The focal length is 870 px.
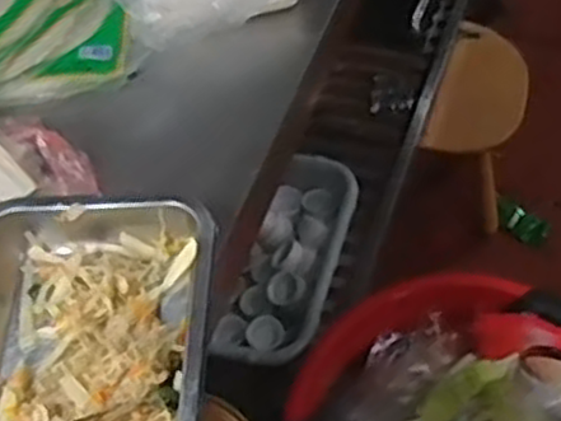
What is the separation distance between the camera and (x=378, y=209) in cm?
135.5

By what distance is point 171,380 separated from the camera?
64.4 cm

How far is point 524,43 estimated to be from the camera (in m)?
1.81

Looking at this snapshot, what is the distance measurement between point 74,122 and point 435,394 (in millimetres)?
520

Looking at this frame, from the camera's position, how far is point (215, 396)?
3.644 feet

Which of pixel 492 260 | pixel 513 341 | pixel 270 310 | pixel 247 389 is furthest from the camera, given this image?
pixel 492 260

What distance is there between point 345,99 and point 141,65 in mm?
680

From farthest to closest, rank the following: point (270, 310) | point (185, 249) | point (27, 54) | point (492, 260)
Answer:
point (492, 260) > point (270, 310) > point (27, 54) > point (185, 249)

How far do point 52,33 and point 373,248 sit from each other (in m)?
0.61

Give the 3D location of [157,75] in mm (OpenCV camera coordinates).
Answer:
(-114, -126, 846)

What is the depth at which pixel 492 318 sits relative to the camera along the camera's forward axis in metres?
1.04

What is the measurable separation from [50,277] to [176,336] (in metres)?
0.12

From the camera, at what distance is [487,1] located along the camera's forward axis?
1.90 meters

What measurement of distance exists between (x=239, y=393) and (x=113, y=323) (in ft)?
1.61

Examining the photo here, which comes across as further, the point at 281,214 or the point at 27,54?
the point at 281,214

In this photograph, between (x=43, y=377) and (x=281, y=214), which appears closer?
(x=43, y=377)

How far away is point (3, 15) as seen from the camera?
2.895 ft

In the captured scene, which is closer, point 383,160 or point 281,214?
point 281,214

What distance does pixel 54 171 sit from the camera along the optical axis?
76.2 centimetres

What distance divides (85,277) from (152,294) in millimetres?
52

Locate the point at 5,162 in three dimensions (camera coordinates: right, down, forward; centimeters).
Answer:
(-22.7, -3.9, 76.9)

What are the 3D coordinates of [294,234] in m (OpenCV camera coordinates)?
(0.021, 0.035, 1.275)

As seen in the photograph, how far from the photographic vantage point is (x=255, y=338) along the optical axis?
122.0 cm
